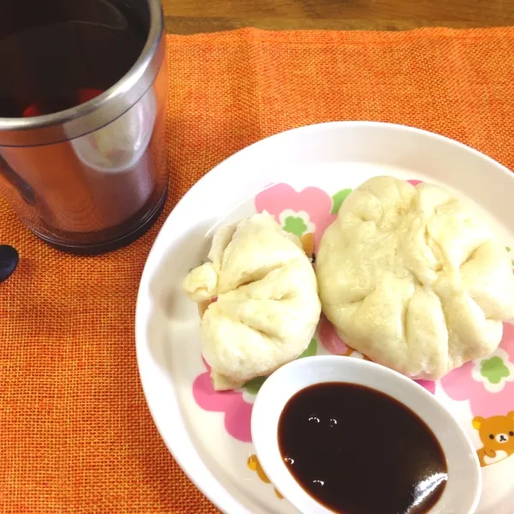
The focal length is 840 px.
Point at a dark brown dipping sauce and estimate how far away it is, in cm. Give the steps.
Pixel: (361, 451)
Endpoints: (280, 415), (443, 488)
Size in pixels = sqrt((443 - 280)^2 + (488 - 415)^2) = 179 px
True size ≈ 7.7 cm
Depth = focal length * true size / size in pixels = 840 * 7.7 / 179 = 36.1 cm
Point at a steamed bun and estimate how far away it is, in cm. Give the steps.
Pixel: (254, 300)
Endpoints: (240, 385), (264, 212)
Size in pixels = sqrt((264 - 240)^2 + (385 - 212)^2) = 175 px
True size ≈ 7.9 cm
Depth = focal length * true size / size in pixels = 840 * 7.9 / 175 = 37.9 cm
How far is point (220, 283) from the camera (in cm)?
39.2
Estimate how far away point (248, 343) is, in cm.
37.5
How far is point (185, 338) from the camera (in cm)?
40.7
